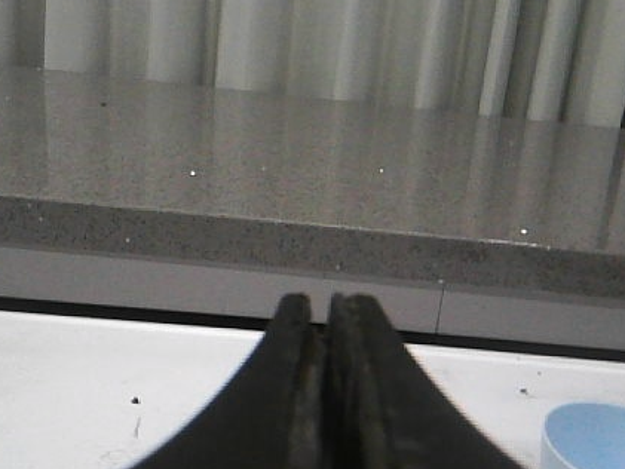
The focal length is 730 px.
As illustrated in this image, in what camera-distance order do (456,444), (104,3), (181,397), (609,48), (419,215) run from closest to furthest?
(456,444), (181,397), (419,215), (609,48), (104,3)

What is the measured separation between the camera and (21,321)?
591 mm

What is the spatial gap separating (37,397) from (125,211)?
15.2 cm

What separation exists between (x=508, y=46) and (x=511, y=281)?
53.6cm

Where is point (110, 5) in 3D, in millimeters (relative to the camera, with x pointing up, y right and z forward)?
(345, -304, 1089)

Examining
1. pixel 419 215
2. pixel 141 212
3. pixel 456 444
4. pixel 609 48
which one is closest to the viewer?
pixel 456 444

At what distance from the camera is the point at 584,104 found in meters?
1.063

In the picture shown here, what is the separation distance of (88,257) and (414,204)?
0.282 meters

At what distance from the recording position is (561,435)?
38.4 cm

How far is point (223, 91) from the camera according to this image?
3.650 feet

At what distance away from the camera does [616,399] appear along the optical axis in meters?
0.556

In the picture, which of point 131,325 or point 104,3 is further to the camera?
point 104,3

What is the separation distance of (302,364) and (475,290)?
0.518m

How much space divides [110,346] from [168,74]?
65.4 cm

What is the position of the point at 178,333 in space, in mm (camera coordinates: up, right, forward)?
(-78, -106, 594)

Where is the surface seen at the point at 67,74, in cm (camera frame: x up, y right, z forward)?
(24.0, -36.7, 109.6)

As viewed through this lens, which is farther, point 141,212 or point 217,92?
point 217,92

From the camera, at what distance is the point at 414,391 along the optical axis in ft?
0.295

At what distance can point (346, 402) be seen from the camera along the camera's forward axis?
0.099 metres

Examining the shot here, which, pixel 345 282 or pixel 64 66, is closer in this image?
pixel 345 282

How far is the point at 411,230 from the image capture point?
0.584 metres

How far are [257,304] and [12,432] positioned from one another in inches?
8.30

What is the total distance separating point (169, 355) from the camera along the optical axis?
1.836 feet
